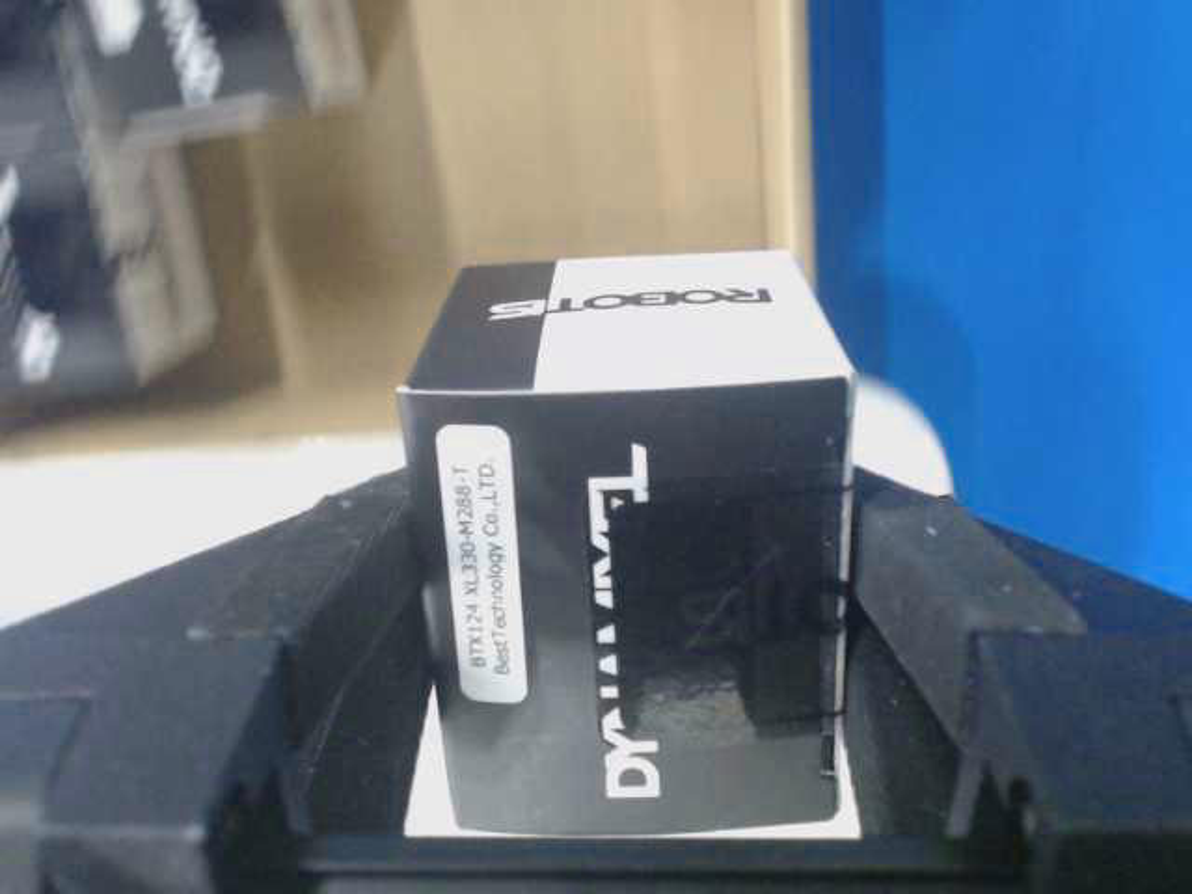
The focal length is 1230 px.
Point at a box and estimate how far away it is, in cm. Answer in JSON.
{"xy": [626, 423], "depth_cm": 13.0}
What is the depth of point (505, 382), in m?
0.132
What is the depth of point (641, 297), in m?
0.160
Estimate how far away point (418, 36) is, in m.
0.321
